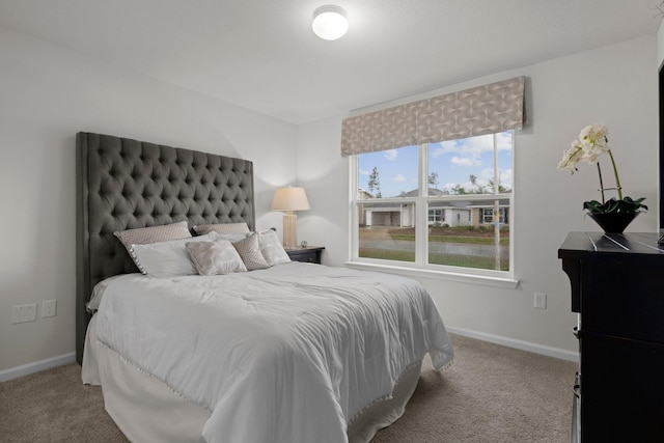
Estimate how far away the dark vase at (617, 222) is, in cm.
165.3
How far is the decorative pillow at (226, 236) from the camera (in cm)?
289.6
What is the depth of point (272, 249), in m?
2.980
